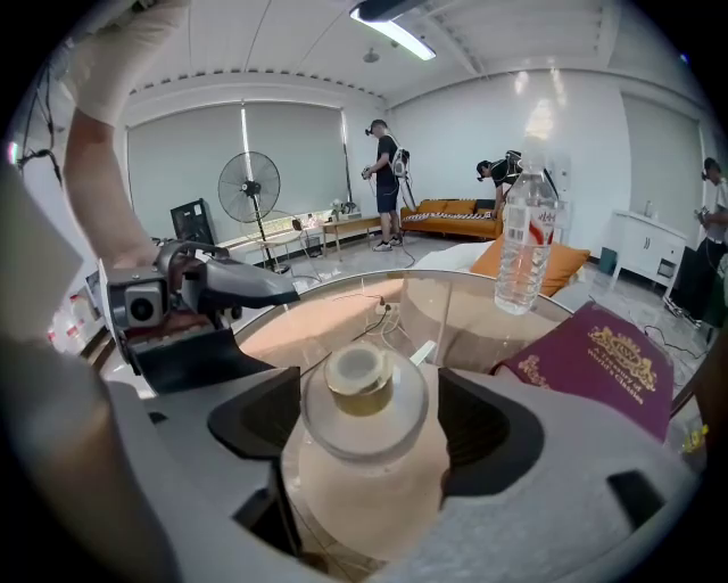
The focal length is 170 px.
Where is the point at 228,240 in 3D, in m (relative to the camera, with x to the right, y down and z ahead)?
(-2.063, -0.717, 2.131)

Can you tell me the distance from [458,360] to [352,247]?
8.167ft

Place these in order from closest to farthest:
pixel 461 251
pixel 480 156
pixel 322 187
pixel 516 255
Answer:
pixel 516 255 → pixel 461 251 → pixel 480 156 → pixel 322 187

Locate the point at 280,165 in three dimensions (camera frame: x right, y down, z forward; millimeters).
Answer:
(-1359, -1969, 2240)

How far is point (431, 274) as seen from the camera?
1.334 feet

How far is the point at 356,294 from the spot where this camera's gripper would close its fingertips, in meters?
0.313

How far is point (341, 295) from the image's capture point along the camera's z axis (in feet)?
1.331

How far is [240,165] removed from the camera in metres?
1.585

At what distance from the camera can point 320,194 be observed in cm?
285.6

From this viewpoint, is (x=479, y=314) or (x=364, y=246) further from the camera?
(x=364, y=246)

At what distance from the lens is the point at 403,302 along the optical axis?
17.14 inches

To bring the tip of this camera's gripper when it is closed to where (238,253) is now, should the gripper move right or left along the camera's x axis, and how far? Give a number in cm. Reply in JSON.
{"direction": "left", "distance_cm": 187.2}

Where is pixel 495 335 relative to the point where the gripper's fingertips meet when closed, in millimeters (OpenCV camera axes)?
(336, 66, 259)

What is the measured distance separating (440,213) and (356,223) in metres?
1.567

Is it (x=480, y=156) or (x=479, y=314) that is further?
(x=480, y=156)

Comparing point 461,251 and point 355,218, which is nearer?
point 461,251

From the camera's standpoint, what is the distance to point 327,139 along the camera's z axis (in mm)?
2525

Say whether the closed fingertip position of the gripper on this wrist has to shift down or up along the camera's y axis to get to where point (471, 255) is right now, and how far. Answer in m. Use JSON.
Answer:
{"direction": "up", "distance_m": 0.269}

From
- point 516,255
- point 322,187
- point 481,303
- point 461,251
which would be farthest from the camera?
point 322,187

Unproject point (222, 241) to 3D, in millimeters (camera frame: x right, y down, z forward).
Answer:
(-2132, -695, 2081)

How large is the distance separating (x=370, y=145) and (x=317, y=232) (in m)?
2.188

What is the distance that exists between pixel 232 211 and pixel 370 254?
1.938 m

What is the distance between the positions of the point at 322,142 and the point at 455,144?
234.7 centimetres

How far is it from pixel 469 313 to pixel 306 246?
279.4 centimetres

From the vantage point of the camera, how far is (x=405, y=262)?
187.5 centimetres

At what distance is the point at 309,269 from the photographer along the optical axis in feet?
6.882

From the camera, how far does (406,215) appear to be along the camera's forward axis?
119.50 inches
